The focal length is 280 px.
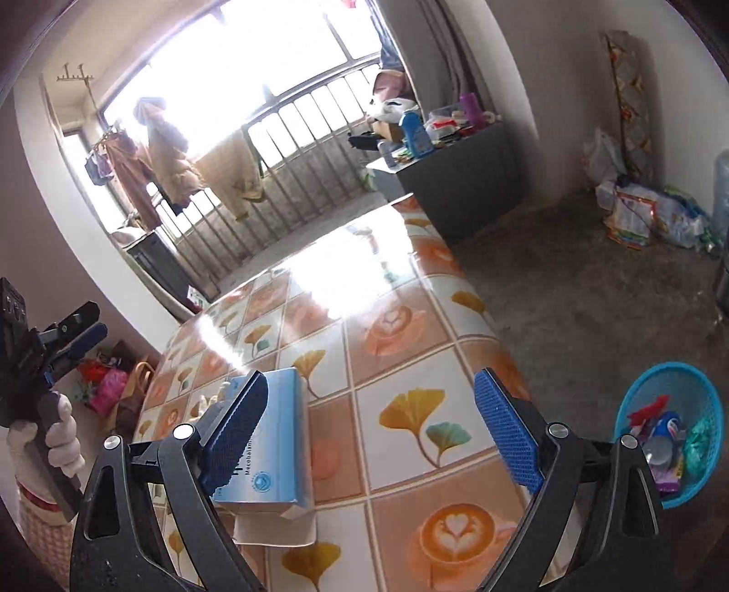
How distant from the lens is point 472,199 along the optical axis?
1055 millimetres

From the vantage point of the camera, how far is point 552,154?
90.4cm

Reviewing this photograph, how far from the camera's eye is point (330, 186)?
2.226 m

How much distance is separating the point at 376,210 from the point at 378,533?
0.496 metres

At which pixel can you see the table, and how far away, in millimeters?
[401,319], 275 millimeters

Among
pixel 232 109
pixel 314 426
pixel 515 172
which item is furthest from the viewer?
pixel 232 109

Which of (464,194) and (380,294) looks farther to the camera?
(464,194)

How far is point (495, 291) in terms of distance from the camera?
0.859m

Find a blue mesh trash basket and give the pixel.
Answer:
(675, 428)

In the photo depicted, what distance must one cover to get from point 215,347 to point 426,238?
0.394m

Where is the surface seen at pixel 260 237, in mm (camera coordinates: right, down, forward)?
(-1016, -570, 2339)

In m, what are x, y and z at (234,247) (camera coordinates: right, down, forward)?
(-1.285, -0.492, 2.331)

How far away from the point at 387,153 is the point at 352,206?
3.799 ft

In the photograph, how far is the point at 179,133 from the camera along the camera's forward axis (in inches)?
48.91

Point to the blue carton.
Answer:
(278, 437)

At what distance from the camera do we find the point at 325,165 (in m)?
2.113

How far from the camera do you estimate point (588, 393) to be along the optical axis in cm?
49.1

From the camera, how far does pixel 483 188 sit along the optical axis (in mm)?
1044

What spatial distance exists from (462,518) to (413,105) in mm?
1593

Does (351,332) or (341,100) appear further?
(341,100)
